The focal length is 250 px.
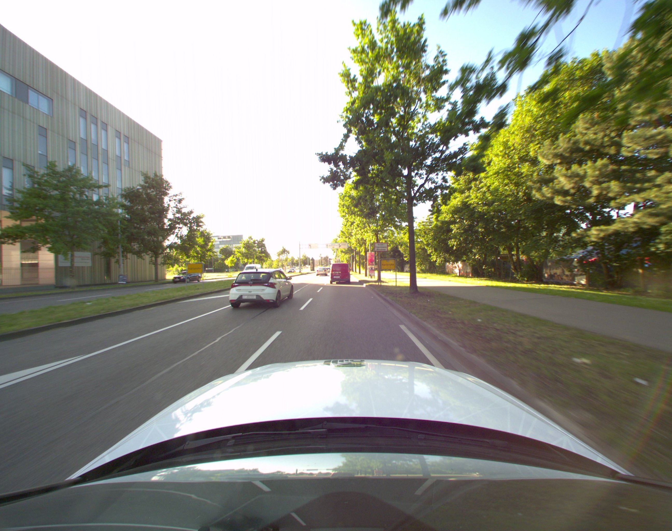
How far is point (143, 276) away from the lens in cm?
3778

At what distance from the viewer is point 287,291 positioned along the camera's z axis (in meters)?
11.0

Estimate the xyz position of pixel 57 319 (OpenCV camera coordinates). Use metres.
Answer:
(-7.51, 1.46, 6.67)

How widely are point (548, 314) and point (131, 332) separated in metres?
10.1

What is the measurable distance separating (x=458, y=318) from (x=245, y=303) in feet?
20.7

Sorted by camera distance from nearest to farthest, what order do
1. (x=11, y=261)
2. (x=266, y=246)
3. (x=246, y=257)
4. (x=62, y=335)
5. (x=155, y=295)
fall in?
(x=62, y=335) < (x=155, y=295) < (x=11, y=261) < (x=246, y=257) < (x=266, y=246)

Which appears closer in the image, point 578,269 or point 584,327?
point 584,327

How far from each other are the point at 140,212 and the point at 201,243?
8376 millimetres

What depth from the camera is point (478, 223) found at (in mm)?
20487

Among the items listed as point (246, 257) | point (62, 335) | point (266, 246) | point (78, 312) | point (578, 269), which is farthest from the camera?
point (266, 246)

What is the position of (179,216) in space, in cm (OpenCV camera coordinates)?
(-2009, -587, 3129)

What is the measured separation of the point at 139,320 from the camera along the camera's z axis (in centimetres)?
726

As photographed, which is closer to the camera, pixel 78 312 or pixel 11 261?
pixel 78 312

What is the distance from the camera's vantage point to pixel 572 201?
12.1 m

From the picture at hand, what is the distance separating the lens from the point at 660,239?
10.3 meters

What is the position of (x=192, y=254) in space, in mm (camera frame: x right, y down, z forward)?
(-24117, -1477, 40942)

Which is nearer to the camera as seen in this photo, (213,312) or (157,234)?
(213,312)

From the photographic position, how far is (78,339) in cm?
542

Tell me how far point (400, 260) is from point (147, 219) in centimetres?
4139

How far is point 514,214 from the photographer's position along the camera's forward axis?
1633cm

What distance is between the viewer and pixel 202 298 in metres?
12.2

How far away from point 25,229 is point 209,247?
24.2 metres

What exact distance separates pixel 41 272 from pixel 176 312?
30802 millimetres
